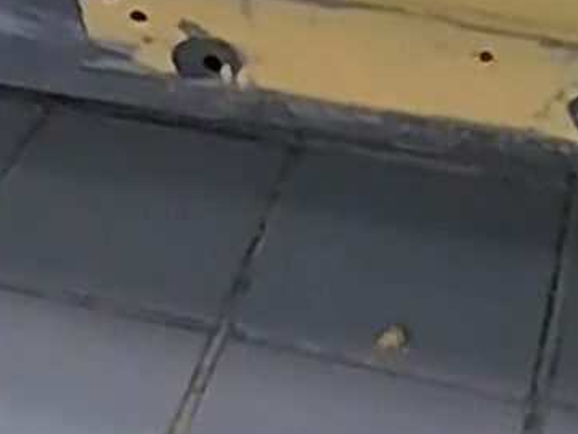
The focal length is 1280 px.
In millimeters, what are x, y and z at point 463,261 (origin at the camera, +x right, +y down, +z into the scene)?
(122, 32, 929)

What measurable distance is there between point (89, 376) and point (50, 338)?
5.2cm

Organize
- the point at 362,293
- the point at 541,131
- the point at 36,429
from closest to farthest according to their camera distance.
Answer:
the point at 541,131 < the point at 36,429 < the point at 362,293

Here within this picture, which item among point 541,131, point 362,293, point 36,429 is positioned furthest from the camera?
point 362,293

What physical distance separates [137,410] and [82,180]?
24.7 cm

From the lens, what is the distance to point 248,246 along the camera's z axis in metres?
0.939

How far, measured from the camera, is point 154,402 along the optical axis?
0.824 meters

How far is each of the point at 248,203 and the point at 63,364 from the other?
0.650 ft

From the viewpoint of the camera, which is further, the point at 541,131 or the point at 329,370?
the point at 329,370

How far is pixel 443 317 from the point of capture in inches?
34.79

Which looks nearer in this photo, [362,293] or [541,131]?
[541,131]

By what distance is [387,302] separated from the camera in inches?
34.94

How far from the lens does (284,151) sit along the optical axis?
39.90 inches

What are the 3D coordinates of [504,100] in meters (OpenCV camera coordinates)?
(0.082, -0.044, 0.509)

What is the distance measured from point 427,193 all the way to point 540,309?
0.133 meters

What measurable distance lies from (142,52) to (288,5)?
68mm

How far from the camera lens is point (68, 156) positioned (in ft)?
3.341

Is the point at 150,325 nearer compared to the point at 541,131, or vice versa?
the point at 541,131

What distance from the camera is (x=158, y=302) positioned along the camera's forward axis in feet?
2.947

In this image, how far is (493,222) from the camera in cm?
96.1

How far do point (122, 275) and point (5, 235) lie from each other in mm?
100

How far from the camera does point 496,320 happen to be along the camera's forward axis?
34.98 inches

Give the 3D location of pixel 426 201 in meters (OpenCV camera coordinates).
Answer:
(0.101, -0.011, 0.975)
